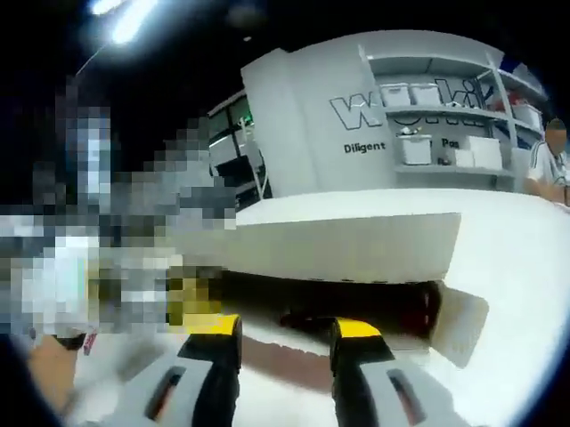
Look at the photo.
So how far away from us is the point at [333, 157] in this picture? 2.31 m.
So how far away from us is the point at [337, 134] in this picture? 2.14 m.
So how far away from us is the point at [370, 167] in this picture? 2.12 m.
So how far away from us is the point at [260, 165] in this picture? 2.45 m.
